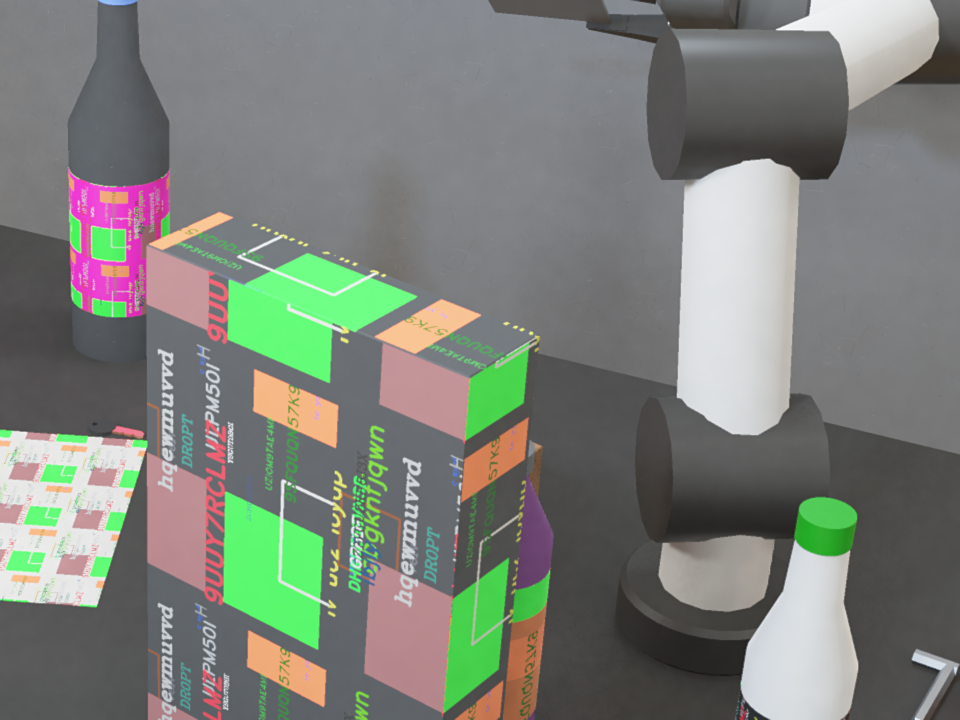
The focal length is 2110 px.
How far away does the bottle at (806, 627) sit from the point where this was shot? No need to be exact. Reply in plain English. The z-distance from the camera to the bottle at (806, 627) is 1.11 m.
What's the camera depth reading for the key at (111, 428)? No need to be exact. Reply in plain English. From the viewpoint of this photo, the key at (111, 428) is 1.56 m away.
Is the surface at (753, 231) nearer than 0.53 m to the camera or not? no
Could you tell me how far apart the bottle at (806, 627) and the surface at (505, 277) really are? No need to be exact. Reply in plain English. The bottle at (806, 627) and the surface at (505, 277) are 1.03 m apart.
How far is the key at (111, 428) located from the surface at (753, 231)? No need to be exact. Reply in plain English. The surface at (753, 231) lies at a distance from the key at (111, 428) of about 0.53 m.
At what distance from the camera does the surface at (403, 387) appear? No need to be exact. Reply in plain English. In camera coordinates, the surface at (403, 387) has a depth of 1.02 m.
Estimate the camera's range to the surface at (320, 698). No need to be exact. Reply in plain English. From the look of it, the surface at (320, 698) is 1.14 m from the camera.
I want the depth gap: how far behind the surface at (247, 322) is the surface at (863, 68)? No need to be exact. Reply in plain English. Measured from the camera, the surface at (863, 68) sits behind the surface at (247, 322) by 0.35 m.
